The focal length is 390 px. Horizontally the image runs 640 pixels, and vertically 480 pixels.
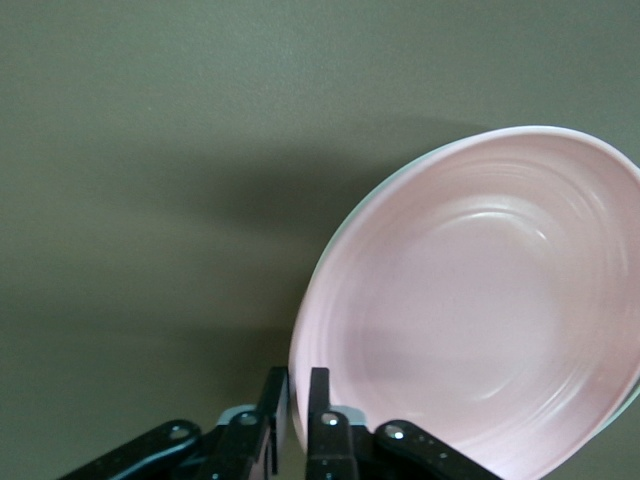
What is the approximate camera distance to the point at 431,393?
0.565 feet

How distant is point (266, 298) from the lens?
7.93 inches

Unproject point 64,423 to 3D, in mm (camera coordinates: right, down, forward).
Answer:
(-144, 100, 214)

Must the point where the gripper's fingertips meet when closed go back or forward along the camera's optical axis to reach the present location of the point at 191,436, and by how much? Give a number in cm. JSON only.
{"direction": "back", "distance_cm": 5.6}

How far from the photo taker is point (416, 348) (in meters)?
0.166

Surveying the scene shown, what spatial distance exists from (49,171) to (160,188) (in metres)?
0.049

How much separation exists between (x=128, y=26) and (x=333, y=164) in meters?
0.103

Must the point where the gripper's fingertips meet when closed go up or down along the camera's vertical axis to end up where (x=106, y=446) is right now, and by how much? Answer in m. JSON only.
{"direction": "down", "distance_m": 0.054}

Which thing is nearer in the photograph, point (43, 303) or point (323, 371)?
point (323, 371)

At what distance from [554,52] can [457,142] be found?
90 millimetres

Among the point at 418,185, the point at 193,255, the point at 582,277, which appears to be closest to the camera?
the point at 418,185

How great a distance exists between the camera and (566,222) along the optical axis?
0.155 metres

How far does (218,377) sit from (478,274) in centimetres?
14.6

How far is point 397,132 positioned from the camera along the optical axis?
0.181 meters

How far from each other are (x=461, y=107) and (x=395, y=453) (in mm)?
150

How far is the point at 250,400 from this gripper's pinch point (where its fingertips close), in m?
0.068

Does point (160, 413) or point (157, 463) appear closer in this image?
point (157, 463)

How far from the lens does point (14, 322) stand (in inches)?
7.62

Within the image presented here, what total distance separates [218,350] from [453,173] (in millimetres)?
149

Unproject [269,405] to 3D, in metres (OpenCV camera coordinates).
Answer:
(-0.018, 0.054, 0.130)

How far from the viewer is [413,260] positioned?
153mm

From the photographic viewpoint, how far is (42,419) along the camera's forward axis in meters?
0.212

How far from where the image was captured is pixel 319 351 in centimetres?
15.3

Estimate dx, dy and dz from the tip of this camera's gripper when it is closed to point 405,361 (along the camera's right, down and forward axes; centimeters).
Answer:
(4.6, -1.2, 0.2)

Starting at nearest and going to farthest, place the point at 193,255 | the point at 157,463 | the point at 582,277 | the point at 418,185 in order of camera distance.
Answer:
the point at 157,463 → the point at 418,185 → the point at 582,277 → the point at 193,255

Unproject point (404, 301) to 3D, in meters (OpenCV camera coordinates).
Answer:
(0.033, 0.023, 0.158)

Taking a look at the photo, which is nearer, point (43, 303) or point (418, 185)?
point (418, 185)
